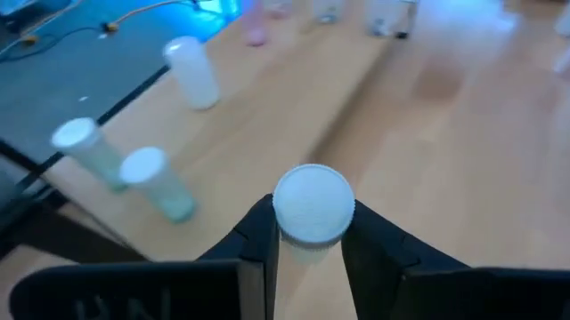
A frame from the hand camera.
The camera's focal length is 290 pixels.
1. Turning the picture a quarter turn clockwise, is the small pale bottle at [147, 173] then above or below the white cap at [313, 196]?
a) below
b) above
b
2. If you rotated this photo by 180 degrees, would the small pale bottle at [147, 173] be the higher of the two, compared with the white bottle at [184, 52]?
a) yes
b) no
a
3. Which side, right or left, should the arm veer to deliberately nudge the small pale bottle at [147, 173]?
a) left
b) right
a
4. If the white cap at [313, 196] were nudged slightly leftward in the image, would it get farther sideways from the white bottle at [184, 52]?
a) no
b) yes
a
5. Is the right half of the image free of the white bottle at [184, 52]?
a) yes
b) no
a
